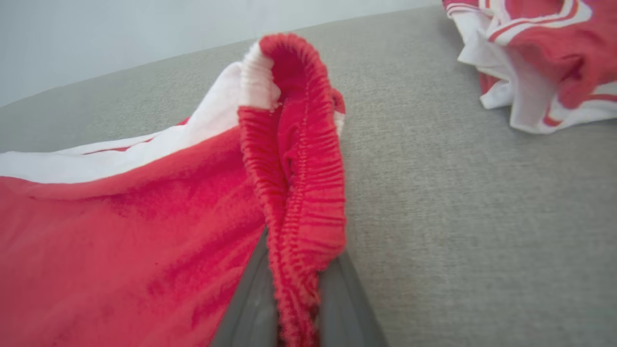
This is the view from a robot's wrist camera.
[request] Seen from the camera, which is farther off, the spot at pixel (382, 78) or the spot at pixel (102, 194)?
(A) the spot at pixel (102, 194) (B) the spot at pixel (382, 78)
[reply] B
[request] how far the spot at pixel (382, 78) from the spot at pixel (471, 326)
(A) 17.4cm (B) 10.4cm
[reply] A
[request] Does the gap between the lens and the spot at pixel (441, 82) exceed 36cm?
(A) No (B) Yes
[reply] A
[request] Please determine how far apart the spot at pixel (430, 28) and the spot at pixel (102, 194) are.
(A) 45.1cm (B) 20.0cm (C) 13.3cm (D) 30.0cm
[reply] D
